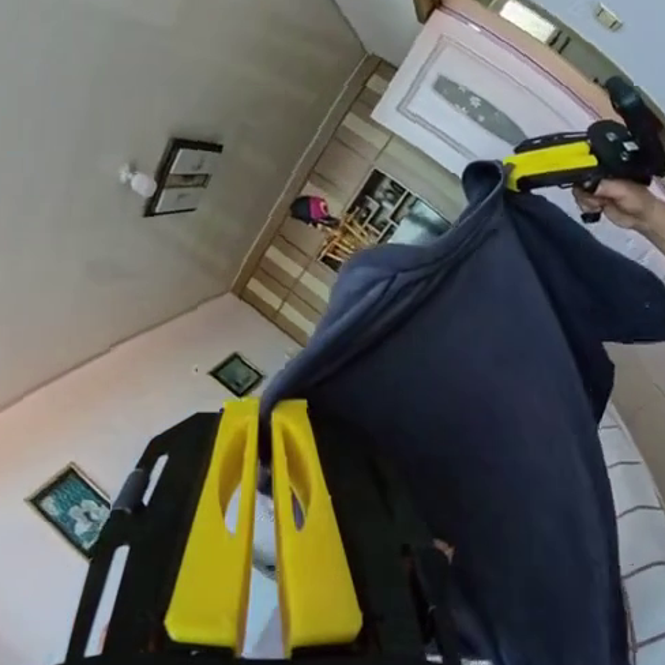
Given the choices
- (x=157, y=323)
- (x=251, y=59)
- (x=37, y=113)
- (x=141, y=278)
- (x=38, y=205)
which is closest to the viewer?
(x=37, y=113)

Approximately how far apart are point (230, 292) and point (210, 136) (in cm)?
269.3

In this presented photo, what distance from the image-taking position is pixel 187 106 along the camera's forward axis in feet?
7.334

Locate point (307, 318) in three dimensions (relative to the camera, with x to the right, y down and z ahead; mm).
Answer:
(-327, -192, 5099)

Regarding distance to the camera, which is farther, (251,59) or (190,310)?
(190,310)

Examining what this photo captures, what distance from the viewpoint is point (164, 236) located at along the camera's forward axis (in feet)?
9.822

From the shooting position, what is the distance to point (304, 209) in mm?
2334

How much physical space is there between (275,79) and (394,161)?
184.2cm

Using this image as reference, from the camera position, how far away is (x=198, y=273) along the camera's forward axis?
13.022ft

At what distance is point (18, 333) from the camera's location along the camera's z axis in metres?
2.050

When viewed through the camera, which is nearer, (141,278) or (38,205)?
(38,205)

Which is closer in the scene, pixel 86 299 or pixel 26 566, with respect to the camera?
pixel 26 566

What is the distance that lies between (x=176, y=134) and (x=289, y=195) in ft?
7.747

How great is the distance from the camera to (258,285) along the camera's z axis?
5233mm

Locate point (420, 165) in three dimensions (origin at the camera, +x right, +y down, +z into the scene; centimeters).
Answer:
(104.1, -188.7, 420.7)

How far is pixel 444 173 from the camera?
4121 mm

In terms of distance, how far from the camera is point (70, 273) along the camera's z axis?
7.306 feet

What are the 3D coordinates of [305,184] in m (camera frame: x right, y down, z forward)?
(-0.273, -1.859, 4.706)

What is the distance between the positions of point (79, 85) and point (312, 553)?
2.212 m

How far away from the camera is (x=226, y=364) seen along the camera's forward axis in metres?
4.172

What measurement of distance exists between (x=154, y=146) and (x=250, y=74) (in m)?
0.954

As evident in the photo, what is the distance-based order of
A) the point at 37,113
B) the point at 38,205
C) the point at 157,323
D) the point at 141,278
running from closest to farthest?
the point at 37,113 < the point at 38,205 < the point at 141,278 < the point at 157,323

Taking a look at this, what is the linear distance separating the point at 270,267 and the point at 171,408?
2476 millimetres
